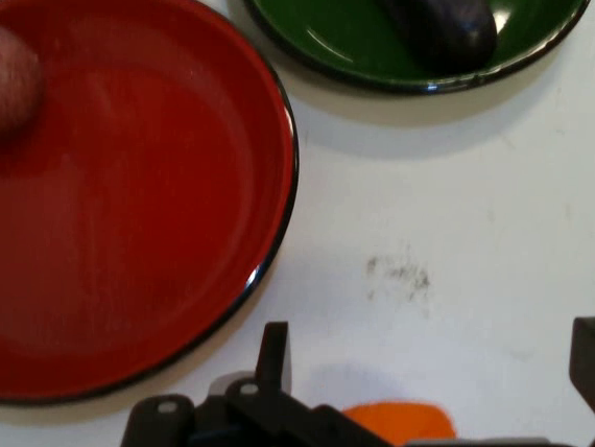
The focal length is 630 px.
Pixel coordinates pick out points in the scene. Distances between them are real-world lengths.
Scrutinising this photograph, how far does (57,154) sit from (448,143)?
23.2 cm

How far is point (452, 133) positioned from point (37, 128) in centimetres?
24.9

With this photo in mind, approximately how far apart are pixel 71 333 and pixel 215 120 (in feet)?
0.479

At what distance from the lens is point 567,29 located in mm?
365

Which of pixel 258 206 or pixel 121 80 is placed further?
pixel 121 80

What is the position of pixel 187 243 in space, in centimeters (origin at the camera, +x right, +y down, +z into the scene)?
(-6.2, 1.1, 35.5)

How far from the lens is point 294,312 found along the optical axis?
338mm

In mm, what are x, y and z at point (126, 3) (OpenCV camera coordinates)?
(-102, -132, 387)

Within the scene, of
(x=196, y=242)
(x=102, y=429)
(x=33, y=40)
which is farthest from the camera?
(x=33, y=40)

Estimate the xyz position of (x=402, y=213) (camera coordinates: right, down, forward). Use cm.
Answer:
(6.0, -0.6, 35.8)

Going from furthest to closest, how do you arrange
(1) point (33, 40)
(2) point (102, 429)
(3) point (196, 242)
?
(1) point (33, 40) → (3) point (196, 242) → (2) point (102, 429)

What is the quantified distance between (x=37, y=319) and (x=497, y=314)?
24.4 centimetres

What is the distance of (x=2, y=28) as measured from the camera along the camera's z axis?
362 mm

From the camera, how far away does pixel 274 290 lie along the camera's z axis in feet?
1.129

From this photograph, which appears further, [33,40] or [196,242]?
[33,40]

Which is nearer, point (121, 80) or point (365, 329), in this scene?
point (365, 329)

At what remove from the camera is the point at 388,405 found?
0.882ft

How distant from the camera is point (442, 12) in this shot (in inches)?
14.25

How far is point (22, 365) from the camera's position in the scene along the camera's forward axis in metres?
0.324

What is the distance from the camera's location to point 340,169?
1.218 ft

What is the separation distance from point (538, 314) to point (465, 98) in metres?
0.138

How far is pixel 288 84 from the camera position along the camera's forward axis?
0.396 m

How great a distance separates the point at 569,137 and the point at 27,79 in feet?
1.024
